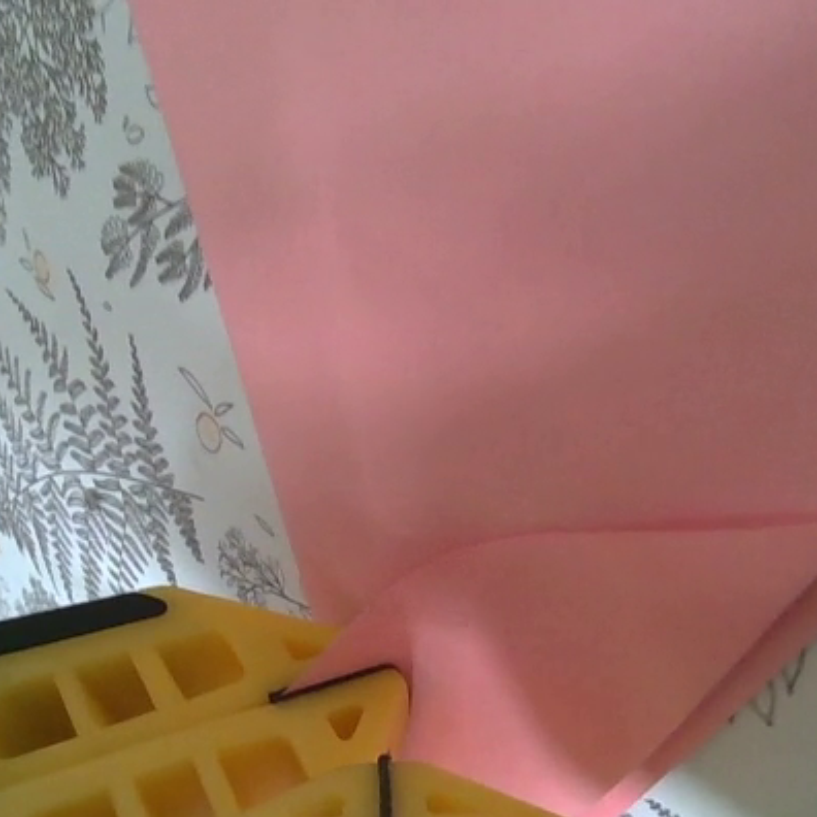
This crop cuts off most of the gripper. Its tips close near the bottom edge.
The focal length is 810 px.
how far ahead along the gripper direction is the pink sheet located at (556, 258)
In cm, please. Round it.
About 2 cm, forward only.
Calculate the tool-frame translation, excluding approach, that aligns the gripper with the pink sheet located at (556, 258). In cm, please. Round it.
You'd move 2 cm right and 6 cm up.
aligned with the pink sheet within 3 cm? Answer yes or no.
no
